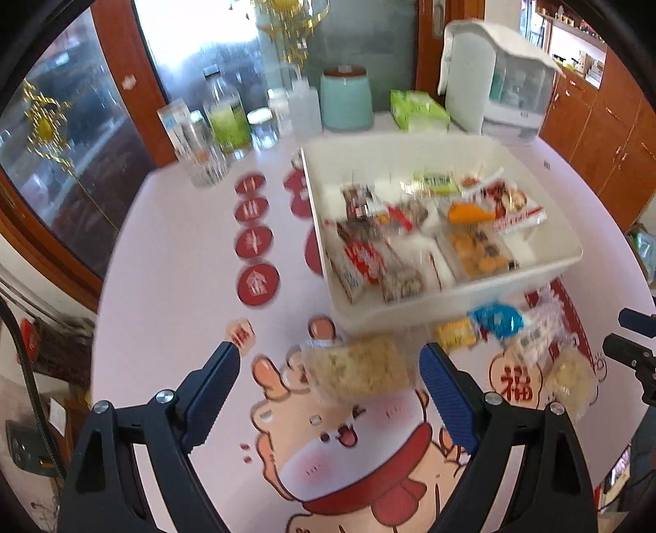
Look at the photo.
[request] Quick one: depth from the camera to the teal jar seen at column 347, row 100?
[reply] About 15.8 inches
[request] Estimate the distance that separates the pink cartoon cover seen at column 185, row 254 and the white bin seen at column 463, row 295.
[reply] About 14.2 inches
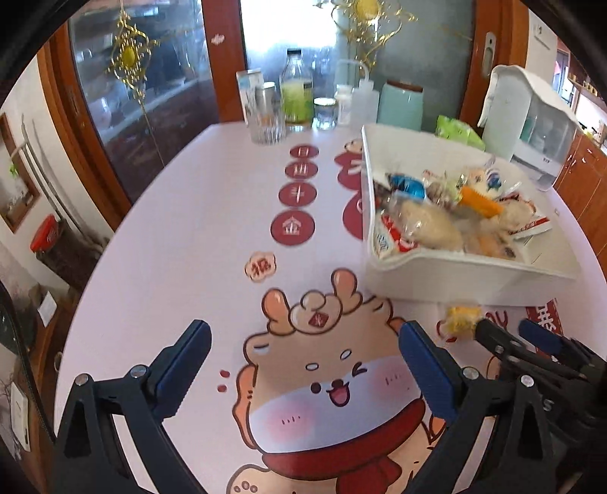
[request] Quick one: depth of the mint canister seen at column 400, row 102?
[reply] About 15.5 inches
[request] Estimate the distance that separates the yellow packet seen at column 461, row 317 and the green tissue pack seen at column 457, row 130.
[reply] About 17.3 inches
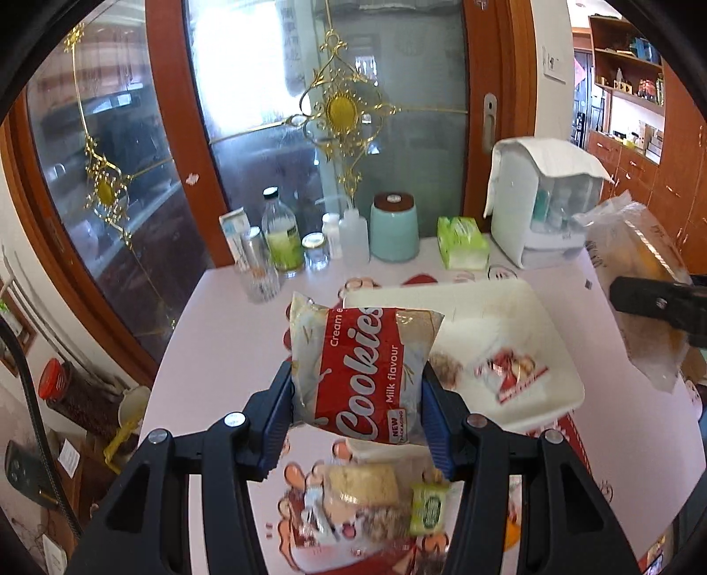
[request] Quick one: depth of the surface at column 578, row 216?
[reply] About 17.7 inches
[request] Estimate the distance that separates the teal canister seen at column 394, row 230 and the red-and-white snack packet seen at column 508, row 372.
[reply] About 14.0 inches
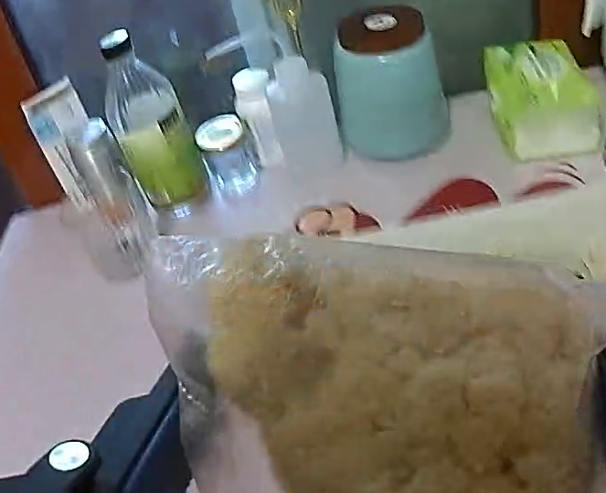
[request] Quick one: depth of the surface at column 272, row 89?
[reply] About 20.8 inches
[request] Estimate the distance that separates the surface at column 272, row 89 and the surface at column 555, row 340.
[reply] About 18.8 inches
